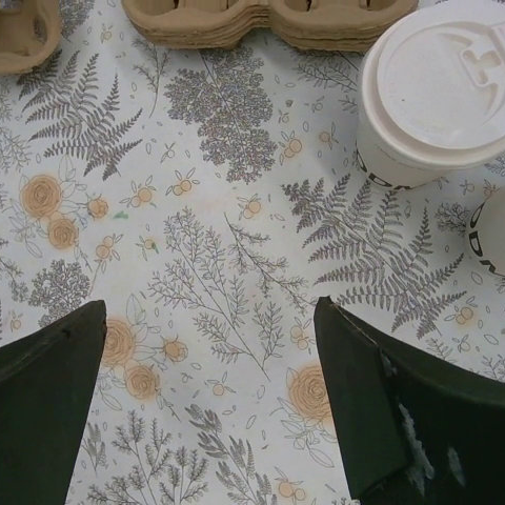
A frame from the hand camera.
- How far should I advance the hand so its fingertips are level with the white lid at (462,67)?
(a) 70 mm
(b) 127 mm
- (b)
- What's the depth to the brown pulp cup carrier at (326,25)?
(a) 422 mm
(b) 273 mm
- (b)
- How far across, left or right, is the brown pulp cup carrier at (326,25) from the jaws?
(a) 76 mm to the left
(b) 76 mm to the right
- (b)
- Should the hand be moved left or right to match up with the white lid at (462,67)?
(a) right
(b) left
- (a)
